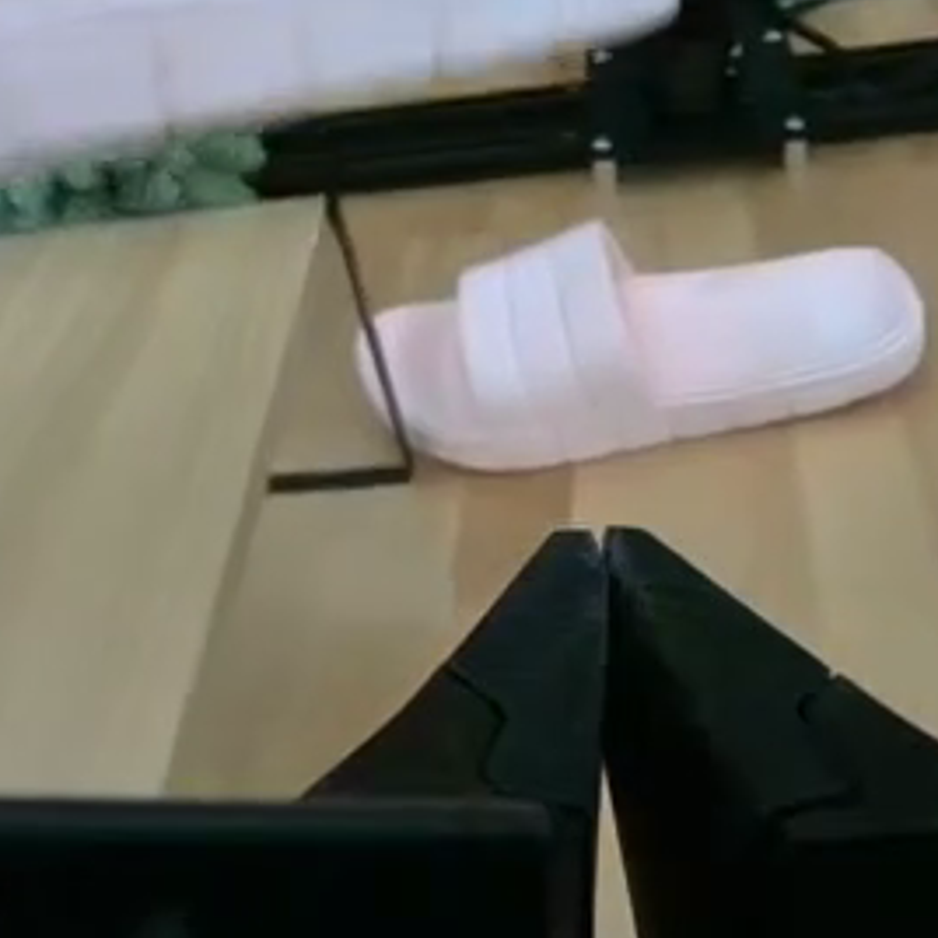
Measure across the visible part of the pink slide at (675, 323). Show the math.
Real span ~ 22.8 cm
Edges: (393, 380), (908, 277)
Span in pixels = sqrt((908 - 393)**2 + (380 - 277)**2) = 525 px
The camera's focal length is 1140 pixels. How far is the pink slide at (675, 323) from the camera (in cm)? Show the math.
Distance from the camera = focal length * real span / span in pixels = 1140 * 22.8 / 525 = 49.5 cm
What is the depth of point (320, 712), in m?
0.417
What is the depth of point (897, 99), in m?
0.624
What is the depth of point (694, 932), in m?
0.071
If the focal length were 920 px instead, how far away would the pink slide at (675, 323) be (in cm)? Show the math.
Distance from the camera = focal length * real span / span in pixels = 920 * 22.8 / 525 = 40.0 cm
